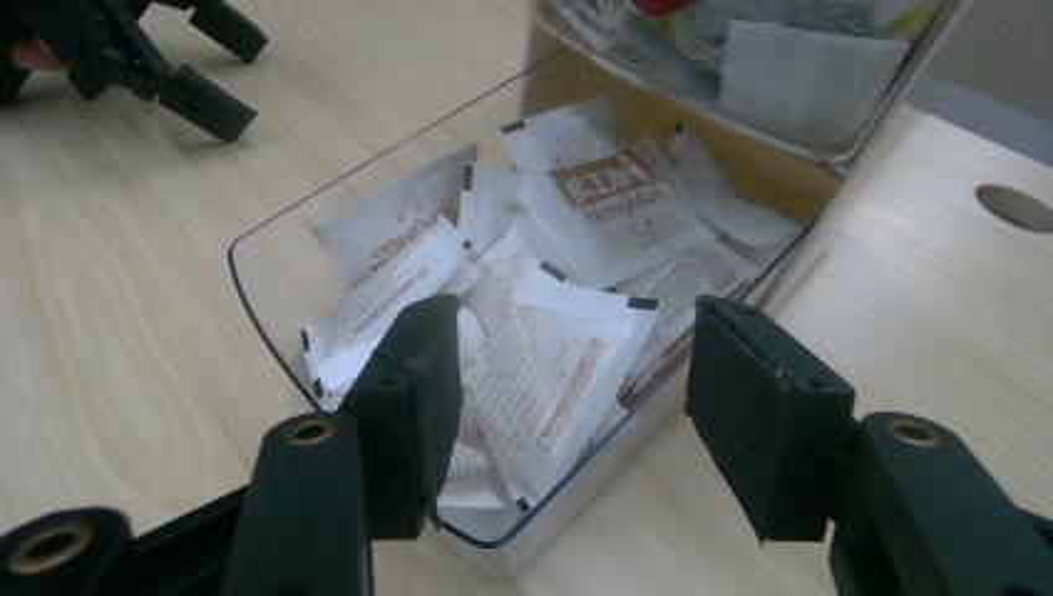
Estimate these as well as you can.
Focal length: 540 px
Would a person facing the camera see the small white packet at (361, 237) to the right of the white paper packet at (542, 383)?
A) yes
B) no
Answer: A
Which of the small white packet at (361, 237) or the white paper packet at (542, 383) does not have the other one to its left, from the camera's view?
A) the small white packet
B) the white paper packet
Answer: A
